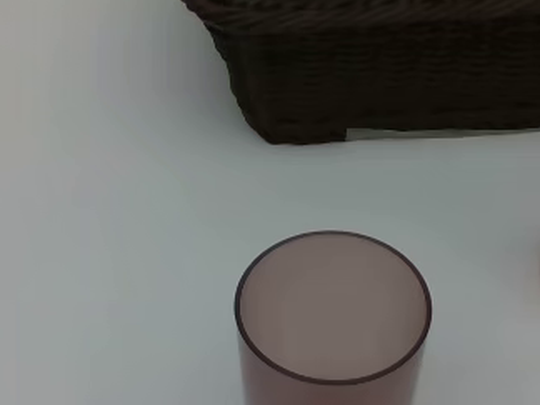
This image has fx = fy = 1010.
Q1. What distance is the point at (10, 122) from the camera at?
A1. Its depth is about 22.3 in.

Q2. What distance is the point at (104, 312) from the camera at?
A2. Its depth is about 18.7 in.

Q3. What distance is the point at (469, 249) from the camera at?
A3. Its depth is about 19.8 in.

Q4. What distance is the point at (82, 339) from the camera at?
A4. Its depth is about 18.3 in.

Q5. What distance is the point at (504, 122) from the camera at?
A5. Its depth is about 21.8 in.

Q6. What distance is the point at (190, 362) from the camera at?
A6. Its depth is about 17.9 in.

